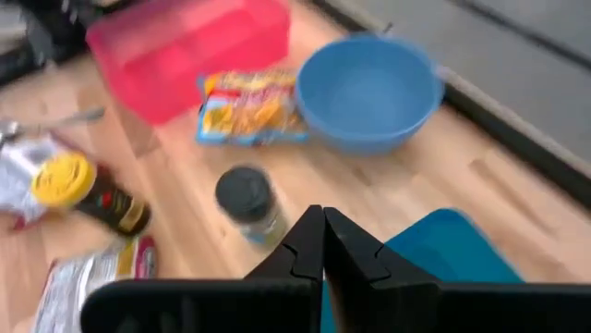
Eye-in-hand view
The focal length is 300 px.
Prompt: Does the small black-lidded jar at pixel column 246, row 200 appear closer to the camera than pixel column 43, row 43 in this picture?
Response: Yes

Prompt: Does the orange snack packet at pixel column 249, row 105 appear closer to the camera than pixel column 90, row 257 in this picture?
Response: No

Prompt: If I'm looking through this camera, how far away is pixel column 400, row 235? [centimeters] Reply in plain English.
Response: The camera sees pixel column 400, row 235 at a depth of 24.1 cm.

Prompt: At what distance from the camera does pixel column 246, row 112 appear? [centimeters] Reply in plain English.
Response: Pixel column 246, row 112 lies at roughly 35.1 cm from the camera.

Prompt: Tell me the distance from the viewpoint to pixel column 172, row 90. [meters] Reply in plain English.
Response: The range from the camera to pixel column 172, row 90 is 0.384 m.

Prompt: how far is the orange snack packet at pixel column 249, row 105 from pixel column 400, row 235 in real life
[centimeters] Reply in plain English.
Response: The distance separating pixel column 400, row 235 and the orange snack packet at pixel column 249, row 105 is roughly 21.8 cm.

